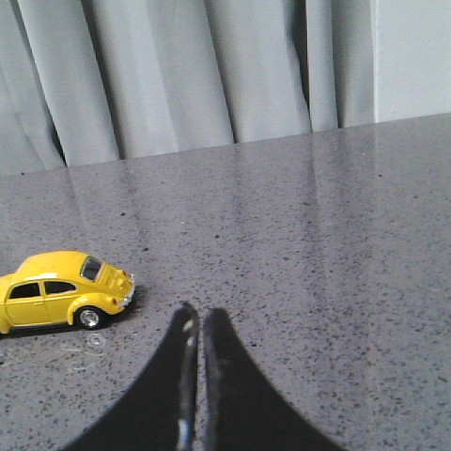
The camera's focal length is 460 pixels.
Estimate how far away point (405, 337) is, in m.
0.239
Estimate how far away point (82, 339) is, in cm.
28.5
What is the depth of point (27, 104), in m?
0.629
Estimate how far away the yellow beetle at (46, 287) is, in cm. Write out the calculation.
Actual size: about 4.7 cm
Opposite edges: (43, 253), (51, 323)
Size in pixels = sqrt((51 - 43)^2 + (323 - 253)^2) = 70 px
Distance = focal length * actual size / size in pixels = 460 * 4.7 / 70 = 30.9 cm
